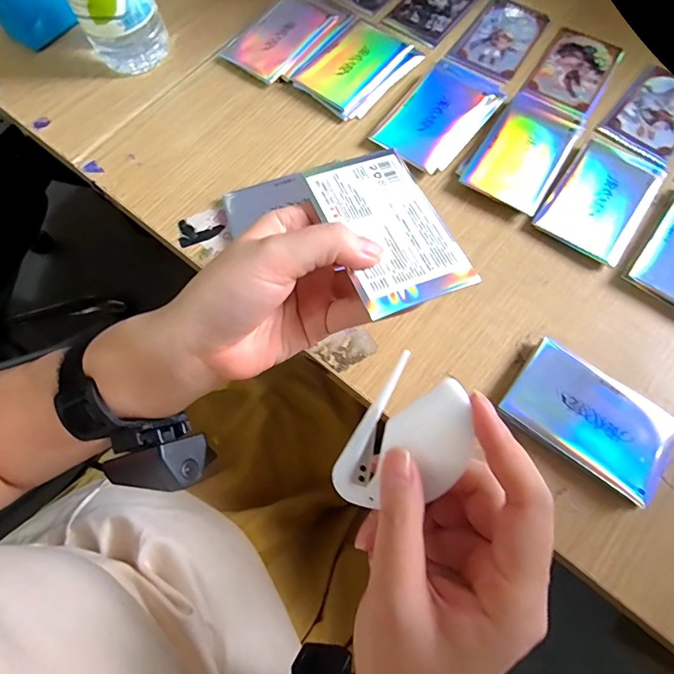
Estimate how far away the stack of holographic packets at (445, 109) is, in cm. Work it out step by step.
Endpoints: (478, 73), (402, 158)
Real span ≈ 9.3 cm
Span in pixels = √((478 − 402)² + (158 − 73)²) = 114 px
Focal length ≈ 420 px
Depth = focal length × real span / span in pixels = 420 × 9.3 / 114 = 34.3 cm
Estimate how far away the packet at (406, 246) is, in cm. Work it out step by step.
Endpoints: (354, 159), (427, 302)
Real span ≈ 8.1 cm
Span in pixels = √((427 − 354)² + (302 − 159)²) = 161 px
Depth = focal length × real span / span in pixels = 420 × 8.1 / 161 = 21.1 cm
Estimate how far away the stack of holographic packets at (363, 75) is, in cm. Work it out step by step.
Endpoints: (322, 105), (395, 36)
Real span ≈ 8.7 cm
Span in pixels = √((395 − 322)² + (105 − 36)²) = 100 px
Depth = focal length × real span / span in pixels = 420 × 8.7 / 100 = 36.5 cm
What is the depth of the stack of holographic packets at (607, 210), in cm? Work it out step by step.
Endpoints: (627, 150), (573, 249)
Real span ≈ 8.4 cm
Span in pixels = √((627 − 573)² + (249 − 150)²) = 113 px
Depth = focal length × real span / span in pixels = 420 × 8.4 / 113 = 31.2 cm
